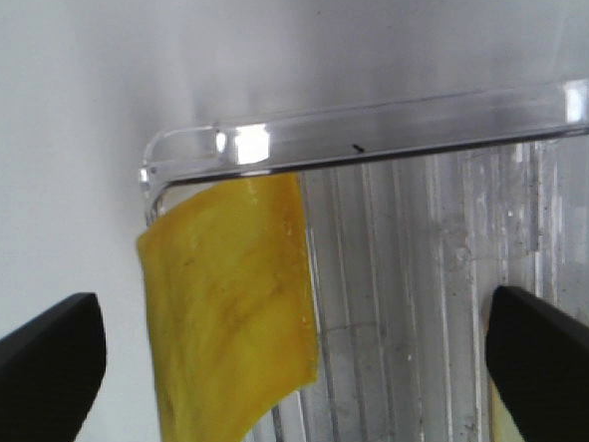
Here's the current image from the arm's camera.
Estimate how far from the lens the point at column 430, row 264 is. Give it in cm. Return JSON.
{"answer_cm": 18.0}
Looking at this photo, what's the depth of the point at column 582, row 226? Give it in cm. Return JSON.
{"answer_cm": 17.5}
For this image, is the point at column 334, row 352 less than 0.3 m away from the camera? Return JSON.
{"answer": true}
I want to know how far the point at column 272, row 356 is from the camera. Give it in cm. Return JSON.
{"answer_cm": 17.6}
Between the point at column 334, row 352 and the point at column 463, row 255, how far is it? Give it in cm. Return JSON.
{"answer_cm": 6.0}
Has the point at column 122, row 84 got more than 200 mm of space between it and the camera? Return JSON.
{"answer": false}
